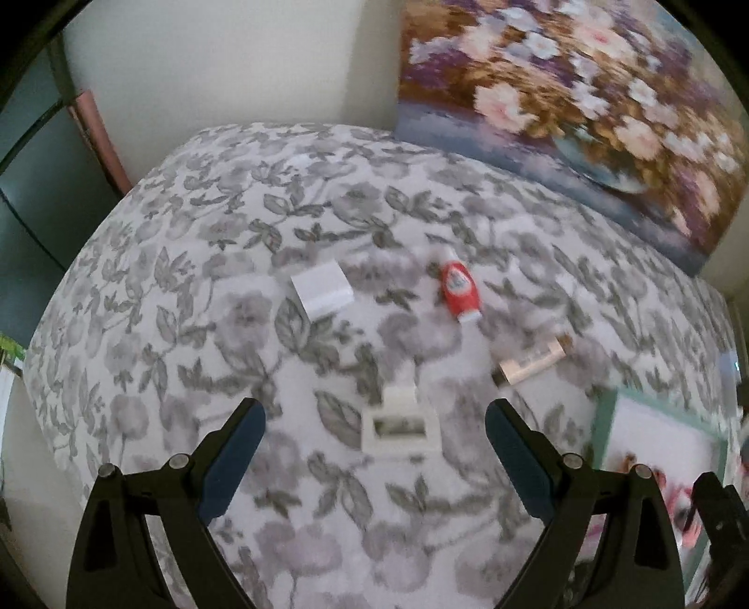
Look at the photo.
Suppose the lens faces south horizontally: is the tan comb-like strip more to the west or east of the image centre? west
Would panning the wrist camera slightly left bring the tan comb-like strip nearer the image centre? no
